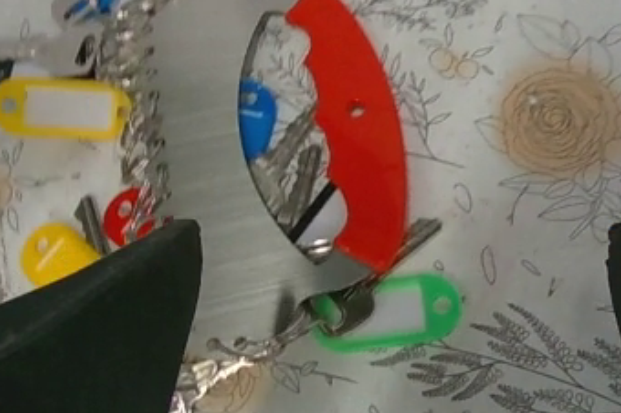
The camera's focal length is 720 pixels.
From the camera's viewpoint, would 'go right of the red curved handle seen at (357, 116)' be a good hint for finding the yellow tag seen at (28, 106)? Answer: No.
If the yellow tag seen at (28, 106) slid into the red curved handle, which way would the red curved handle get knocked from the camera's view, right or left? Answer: Right.
